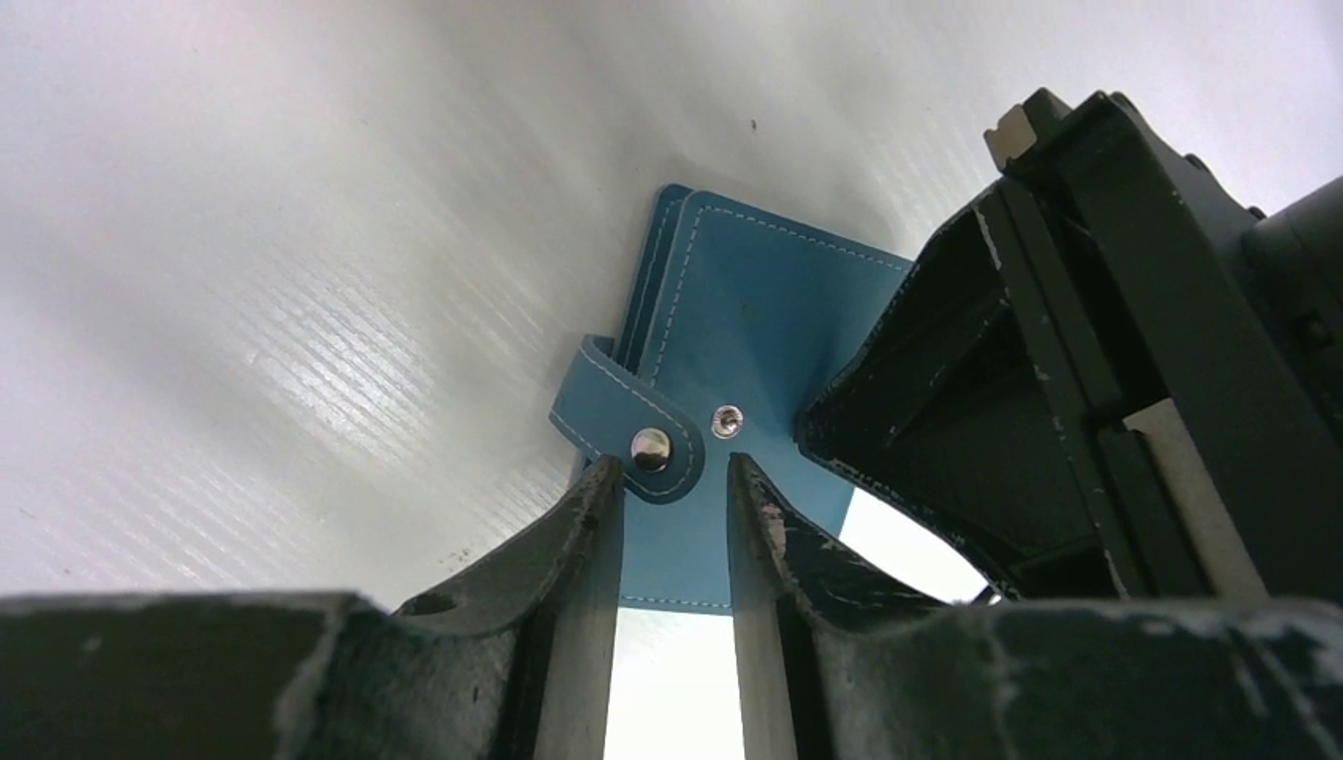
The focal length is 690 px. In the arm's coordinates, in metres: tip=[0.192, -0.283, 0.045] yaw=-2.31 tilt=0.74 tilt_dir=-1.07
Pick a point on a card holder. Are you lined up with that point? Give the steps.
Card holder: at (762, 293)
Spot straight below the gripper: (673, 467)
Offset right in the picture ~ 0.028 m
Offset up in the picture ~ 0.036 m
Picture right, in the arm's axes = (cos(yaw), sin(yaw)) = (cos(-2.31), sin(-2.31)) = (-0.674, -0.739)
Picture up, in the arm's axes = (-sin(yaw), cos(yaw)) = (0.739, -0.674)
Move = offset right * picture right + offset up * picture up = 0.028 * (-0.674, -0.739) + 0.036 * (0.739, -0.674) = (0.008, -0.045) m
Goal = tip + move = (0.192, -0.283) + (0.008, -0.045) = (0.200, -0.328) m
Distance to move = sqrt(0.008**2 + (-0.045)**2) = 0.046 m
Lined up (within 0.02 m)? 0.046 >= 0.02, so no
